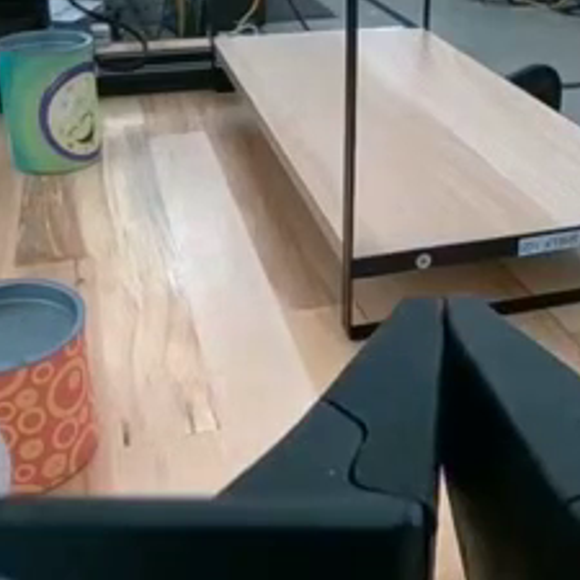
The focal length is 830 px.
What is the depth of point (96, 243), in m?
0.487
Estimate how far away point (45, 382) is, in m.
0.297
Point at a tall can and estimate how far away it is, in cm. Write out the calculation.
Location: (45, 58)
Edges: (42, 33), (53, 172)
Size in the image = sqrt((53 - 42)^2 + (172 - 33)^2) = 139 px
Actual size: about 9.5 cm
Depth = focal length * actual size / size in the image = 830 * 9.5 / 139 = 56.7 cm
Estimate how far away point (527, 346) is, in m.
0.085
